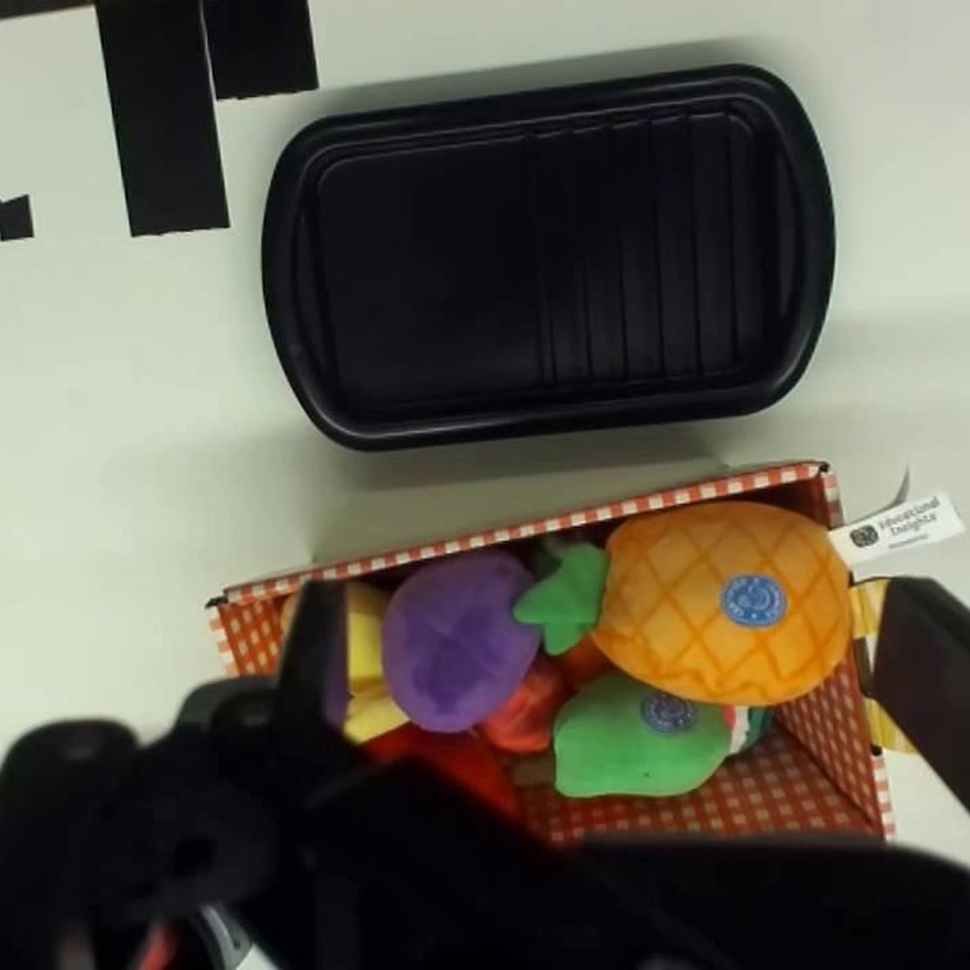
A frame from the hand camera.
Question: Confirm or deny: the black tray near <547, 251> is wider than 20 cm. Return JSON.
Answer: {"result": false}

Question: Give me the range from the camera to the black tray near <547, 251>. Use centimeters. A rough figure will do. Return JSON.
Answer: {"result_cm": 47}

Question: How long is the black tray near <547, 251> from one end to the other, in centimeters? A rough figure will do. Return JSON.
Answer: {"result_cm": 26}

